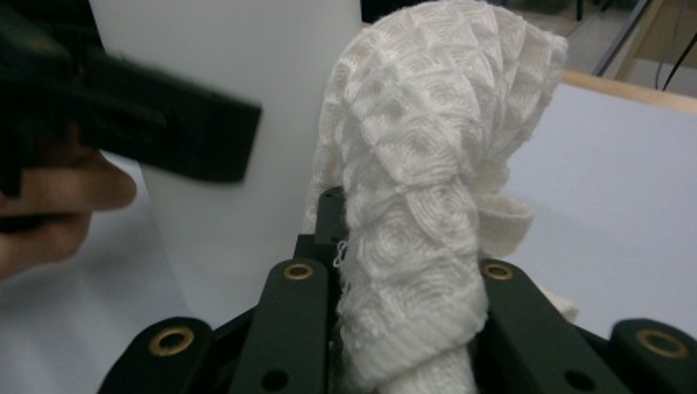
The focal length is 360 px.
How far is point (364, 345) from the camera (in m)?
0.061
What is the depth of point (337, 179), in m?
0.102
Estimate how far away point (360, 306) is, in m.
0.064
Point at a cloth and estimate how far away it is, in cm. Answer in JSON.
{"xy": [420, 214], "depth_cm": 6.2}
